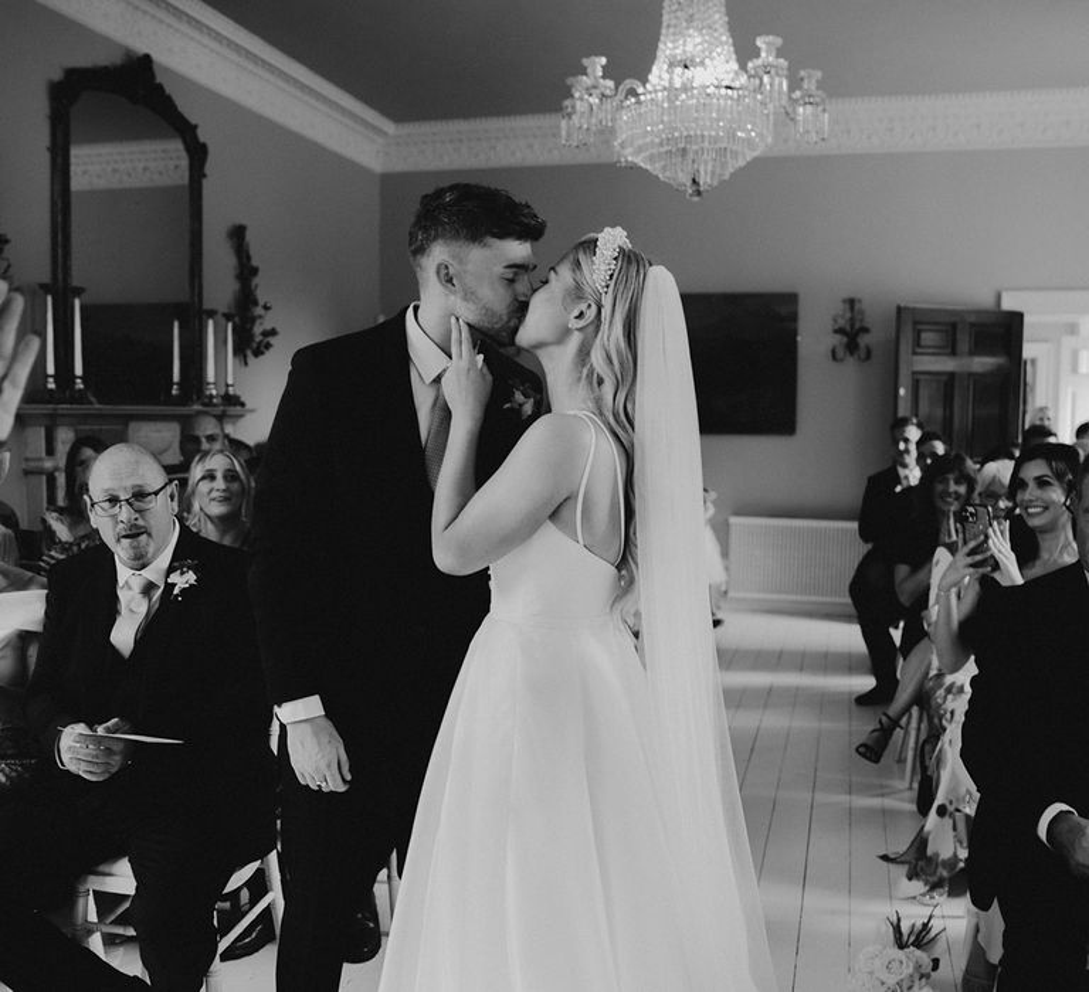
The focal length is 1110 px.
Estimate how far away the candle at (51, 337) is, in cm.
514.5
